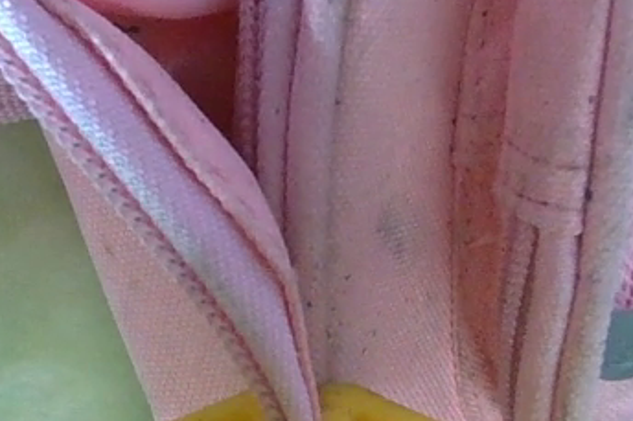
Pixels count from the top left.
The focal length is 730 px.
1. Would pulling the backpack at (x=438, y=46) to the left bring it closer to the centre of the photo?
yes
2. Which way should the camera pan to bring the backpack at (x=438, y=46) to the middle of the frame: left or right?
right
